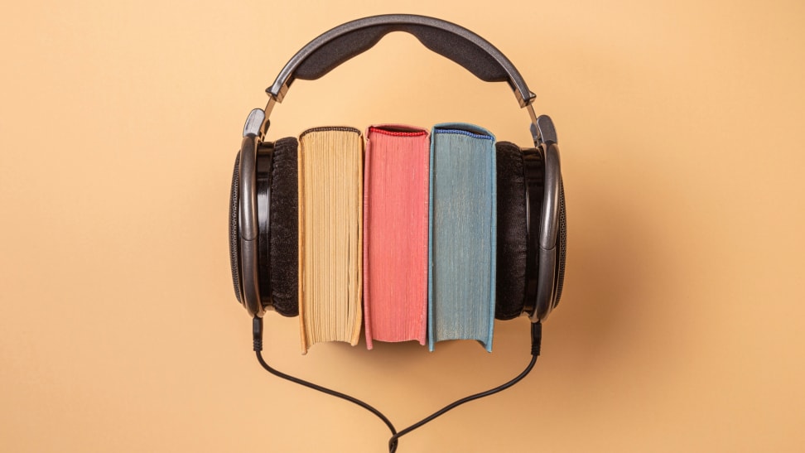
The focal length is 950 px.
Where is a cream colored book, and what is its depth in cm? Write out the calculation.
Location: (330, 235)
Edge pixels: (330, 339), (331, 127)
Span in the image = √((331 - 330)² + (339 - 127)²) = 212 px
True span ≈ 12.3 cm
Distance from the camera = focal length · true span / span in the image = 950 · 12.3 / 212 = 55.1 cm
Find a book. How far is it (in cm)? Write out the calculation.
Location: (461, 235)
Edge pixels: (461, 338), (463, 124)
Span in the image = √((463 - 461)² + (338 - 124)²) = 214 px
True span ≈ 12.4 cm
Distance from the camera = focal length · true span / span in the image = 950 · 12.4 / 214 = 55.0 cm
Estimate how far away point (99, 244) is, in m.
0.69
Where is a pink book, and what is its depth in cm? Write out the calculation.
Location: (395, 233)
Edge pixels: (395, 124), (395, 339)
Span in the image = 339 - 124 = 215 px
True span ≈ 12.5 cm
Distance from the camera = focal length · true span / span in the image = 950 · 12.5 / 215 = 55.2 cm
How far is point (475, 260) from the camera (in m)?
0.55
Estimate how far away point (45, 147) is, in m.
0.69
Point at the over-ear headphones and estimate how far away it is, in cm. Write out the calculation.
Location: (515, 178)
Edge pixels: (232, 175), (562, 185)
Span in the image = √((562 - 232)² + (185 - 175)²) = 330 px
True span ≈ 19.6 cm
Distance from the camera = focal length · true span / span in the image = 950 · 19.6 / 330 = 56.4 cm
